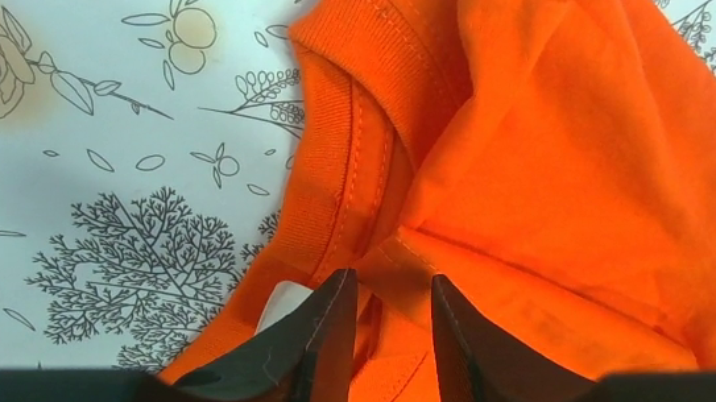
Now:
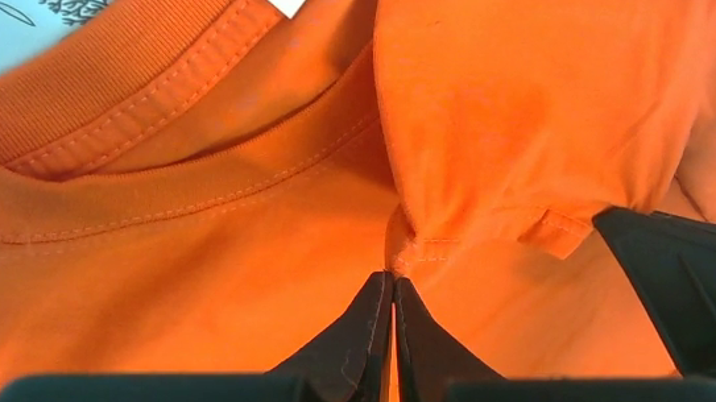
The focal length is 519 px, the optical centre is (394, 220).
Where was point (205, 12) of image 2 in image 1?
hidden
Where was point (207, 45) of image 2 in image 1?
hidden
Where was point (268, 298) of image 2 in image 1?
out of view
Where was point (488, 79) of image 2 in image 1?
hidden
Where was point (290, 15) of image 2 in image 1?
hidden
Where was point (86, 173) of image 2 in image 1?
out of view
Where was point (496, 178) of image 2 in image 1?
out of view
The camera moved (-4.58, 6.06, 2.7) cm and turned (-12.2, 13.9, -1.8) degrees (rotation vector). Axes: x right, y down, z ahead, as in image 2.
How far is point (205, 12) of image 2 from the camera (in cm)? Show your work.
Same point in image 1: hidden, so can't triangulate
Depth by eye ≈ 12.7 cm
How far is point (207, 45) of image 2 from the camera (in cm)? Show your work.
Same point in image 1: hidden, so can't triangulate
Depth by eye ≈ 13.1 cm
